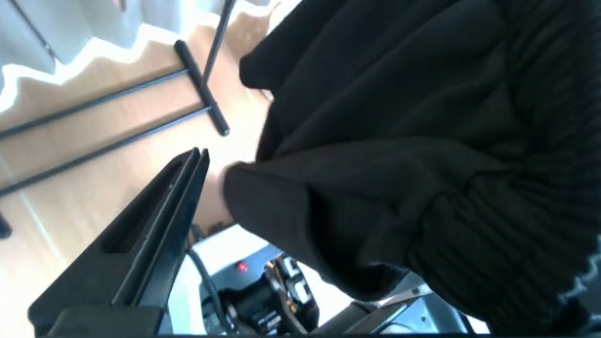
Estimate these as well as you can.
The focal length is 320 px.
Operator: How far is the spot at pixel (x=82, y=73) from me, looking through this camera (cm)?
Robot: about 110.8 centimetres
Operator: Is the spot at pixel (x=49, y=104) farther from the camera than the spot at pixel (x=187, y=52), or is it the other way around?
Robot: the spot at pixel (x=187, y=52)
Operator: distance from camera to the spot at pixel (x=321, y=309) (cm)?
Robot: about 108.8 centimetres
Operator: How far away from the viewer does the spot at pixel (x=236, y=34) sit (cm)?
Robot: about 135.7 centimetres
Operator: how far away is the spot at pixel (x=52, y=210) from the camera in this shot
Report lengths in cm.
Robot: about 102.5 centimetres
